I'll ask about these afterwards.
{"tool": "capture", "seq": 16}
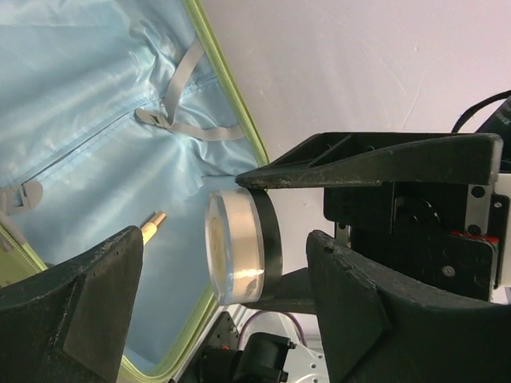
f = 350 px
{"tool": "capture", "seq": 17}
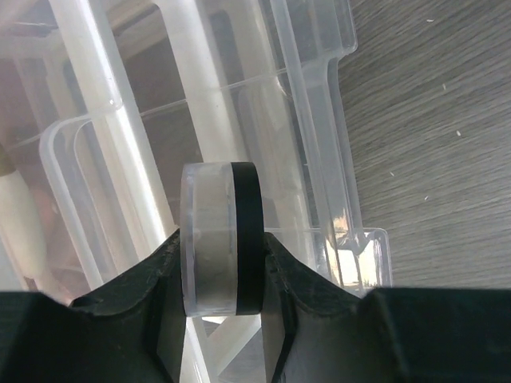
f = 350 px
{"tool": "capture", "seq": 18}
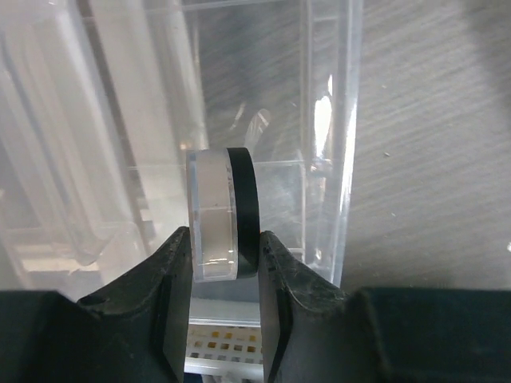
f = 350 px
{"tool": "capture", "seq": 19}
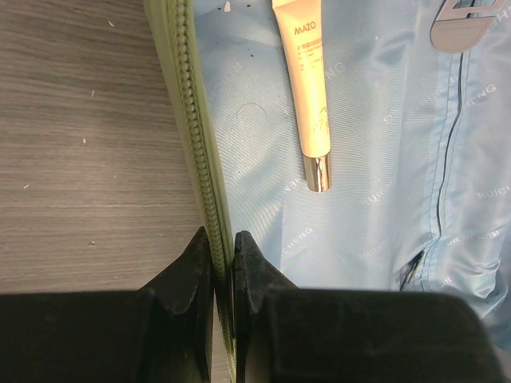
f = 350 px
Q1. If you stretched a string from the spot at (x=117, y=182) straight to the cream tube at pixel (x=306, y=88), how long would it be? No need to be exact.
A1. approx 13 cm

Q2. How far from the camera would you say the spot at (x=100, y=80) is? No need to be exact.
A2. The depth is 17 cm.

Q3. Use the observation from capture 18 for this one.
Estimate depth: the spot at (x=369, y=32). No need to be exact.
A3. Around 23 cm.

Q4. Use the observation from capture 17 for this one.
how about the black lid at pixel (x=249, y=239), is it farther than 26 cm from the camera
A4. no

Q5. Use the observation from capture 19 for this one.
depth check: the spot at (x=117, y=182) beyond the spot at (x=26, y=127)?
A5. yes

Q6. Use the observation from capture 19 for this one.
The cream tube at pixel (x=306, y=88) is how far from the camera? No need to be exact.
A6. Close to 20 cm.

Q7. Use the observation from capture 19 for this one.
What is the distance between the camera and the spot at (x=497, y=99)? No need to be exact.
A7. That's 28 cm.

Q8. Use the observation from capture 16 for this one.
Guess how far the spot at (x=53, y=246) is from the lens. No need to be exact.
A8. Maybe 34 cm.

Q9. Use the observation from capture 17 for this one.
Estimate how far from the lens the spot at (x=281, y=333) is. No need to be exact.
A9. About 9 cm.

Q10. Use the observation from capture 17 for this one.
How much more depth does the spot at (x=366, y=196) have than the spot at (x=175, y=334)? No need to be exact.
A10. The gap is 13 cm.

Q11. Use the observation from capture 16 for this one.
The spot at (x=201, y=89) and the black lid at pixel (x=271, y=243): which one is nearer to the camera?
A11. That would be the black lid at pixel (x=271, y=243).

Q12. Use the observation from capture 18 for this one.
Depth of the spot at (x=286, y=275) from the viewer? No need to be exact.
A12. Its depth is about 9 cm.

